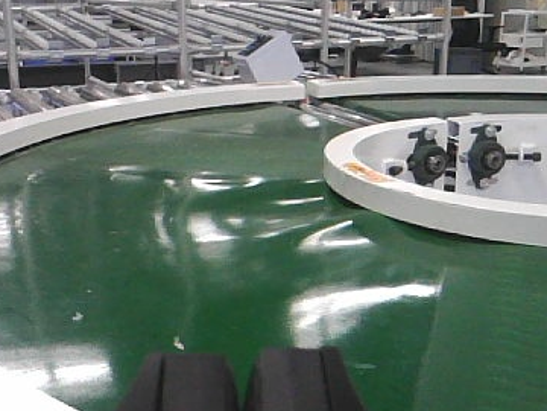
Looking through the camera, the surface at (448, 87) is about 1.8 meters away.
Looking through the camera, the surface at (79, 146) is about 1.2 meters away.
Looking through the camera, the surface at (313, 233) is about 0.8 meters away.
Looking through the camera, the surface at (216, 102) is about 1.6 meters away.
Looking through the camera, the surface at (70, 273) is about 0.7 meters away.
